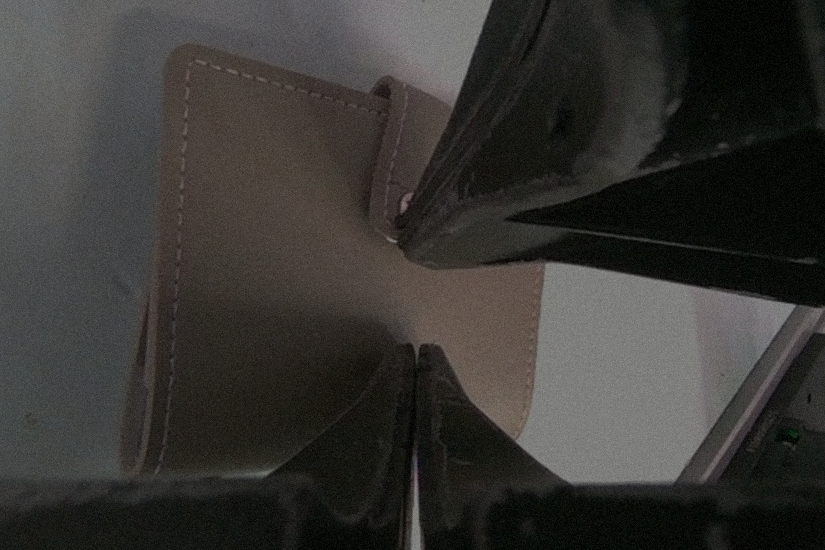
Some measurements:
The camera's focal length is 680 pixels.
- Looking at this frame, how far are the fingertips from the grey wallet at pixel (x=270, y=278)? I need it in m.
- 0.039 m away.
